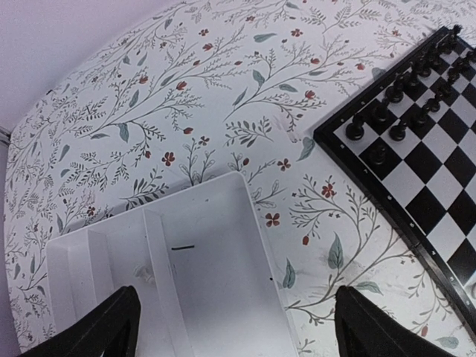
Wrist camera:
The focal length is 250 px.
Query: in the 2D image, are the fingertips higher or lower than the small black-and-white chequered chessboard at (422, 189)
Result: lower
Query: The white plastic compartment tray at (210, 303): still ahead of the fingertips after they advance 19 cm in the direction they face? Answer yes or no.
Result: no
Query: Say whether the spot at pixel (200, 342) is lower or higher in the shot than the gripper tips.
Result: lower
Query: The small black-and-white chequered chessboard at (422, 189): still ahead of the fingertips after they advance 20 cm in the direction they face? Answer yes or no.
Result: no
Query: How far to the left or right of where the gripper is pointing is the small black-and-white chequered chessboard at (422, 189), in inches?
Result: right 6.5 in
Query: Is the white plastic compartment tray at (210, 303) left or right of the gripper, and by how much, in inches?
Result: left 0.9 in
